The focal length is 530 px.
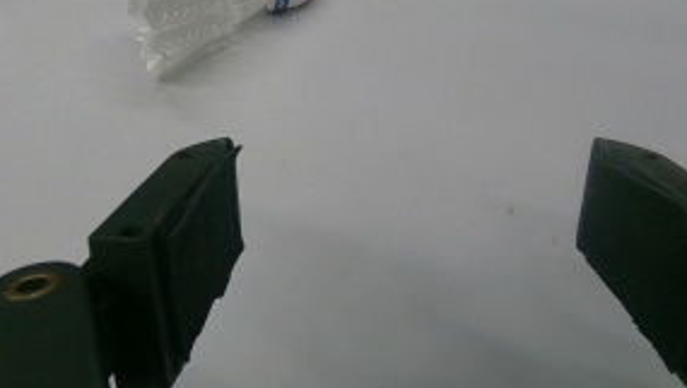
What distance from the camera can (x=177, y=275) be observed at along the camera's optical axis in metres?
0.071

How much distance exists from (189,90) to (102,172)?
4.6 centimetres

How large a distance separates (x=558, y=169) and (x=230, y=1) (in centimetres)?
13.9

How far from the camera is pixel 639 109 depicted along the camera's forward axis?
158mm

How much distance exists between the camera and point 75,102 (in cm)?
21.5

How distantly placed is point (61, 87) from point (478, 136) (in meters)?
0.174

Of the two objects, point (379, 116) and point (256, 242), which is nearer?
point (256, 242)

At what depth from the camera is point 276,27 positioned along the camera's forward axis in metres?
0.224

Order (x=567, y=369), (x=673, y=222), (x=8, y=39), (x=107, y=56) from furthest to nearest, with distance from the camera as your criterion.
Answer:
(x=8, y=39), (x=107, y=56), (x=567, y=369), (x=673, y=222)

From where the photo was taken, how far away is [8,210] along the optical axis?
182 mm

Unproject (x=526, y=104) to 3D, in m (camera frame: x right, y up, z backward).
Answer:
(0.060, 0.029, -0.168)

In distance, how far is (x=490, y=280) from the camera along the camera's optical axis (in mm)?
132

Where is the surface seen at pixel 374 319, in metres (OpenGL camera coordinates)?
(0.008, -0.031, -0.131)

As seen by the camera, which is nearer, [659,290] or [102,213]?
[659,290]

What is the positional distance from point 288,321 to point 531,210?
0.071m

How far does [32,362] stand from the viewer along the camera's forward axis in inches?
2.18

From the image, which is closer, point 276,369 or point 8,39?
point 276,369

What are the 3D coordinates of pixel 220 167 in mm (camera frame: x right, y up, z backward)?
(-20, 4, -87)

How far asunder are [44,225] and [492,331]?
0.142m

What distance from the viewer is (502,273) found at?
0.132m

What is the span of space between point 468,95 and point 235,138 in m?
0.082

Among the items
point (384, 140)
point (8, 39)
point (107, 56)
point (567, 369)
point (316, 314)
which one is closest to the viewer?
point (567, 369)

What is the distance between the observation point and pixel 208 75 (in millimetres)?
210
